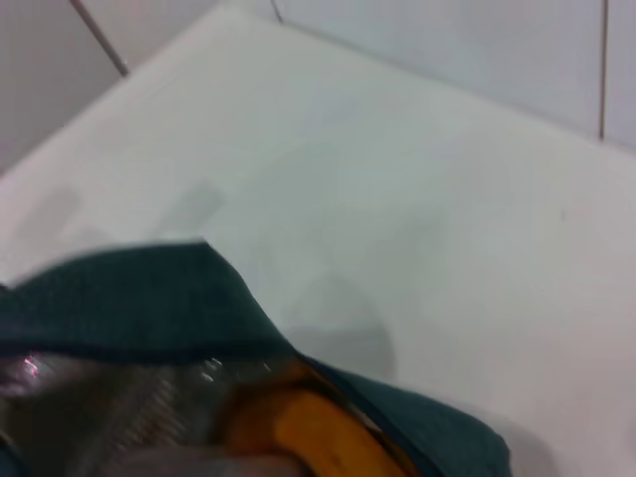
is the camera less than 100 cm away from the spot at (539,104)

yes

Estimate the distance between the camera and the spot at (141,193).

about 60 cm

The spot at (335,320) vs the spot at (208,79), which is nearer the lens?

the spot at (335,320)

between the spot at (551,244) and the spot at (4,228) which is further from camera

the spot at (4,228)

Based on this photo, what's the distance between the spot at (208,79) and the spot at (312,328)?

about 36 cm

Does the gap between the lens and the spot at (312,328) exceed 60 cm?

no

